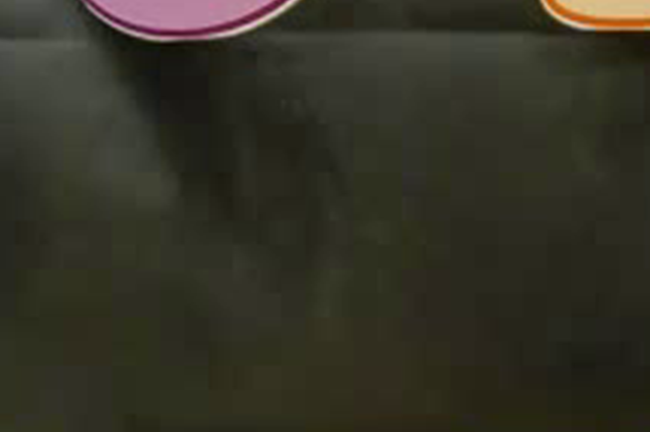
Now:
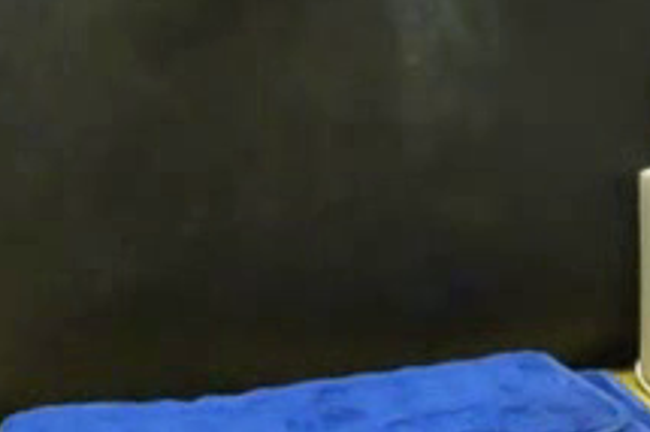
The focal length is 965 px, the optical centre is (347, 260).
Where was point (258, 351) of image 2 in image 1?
out of view
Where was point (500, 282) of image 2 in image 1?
out of view
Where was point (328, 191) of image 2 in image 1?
out of view
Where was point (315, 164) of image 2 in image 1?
out of view
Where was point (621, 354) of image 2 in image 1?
out of view
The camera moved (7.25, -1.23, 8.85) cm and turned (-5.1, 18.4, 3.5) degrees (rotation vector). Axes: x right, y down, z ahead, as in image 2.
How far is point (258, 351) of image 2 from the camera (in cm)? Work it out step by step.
Same point in image 1: out of view, so can't triangulate
Depth ≈ 59.6 cm
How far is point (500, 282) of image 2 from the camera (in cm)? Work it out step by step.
Same point in image 1: out of view, so can't triangulate
Depth ≈ 62.0 cm
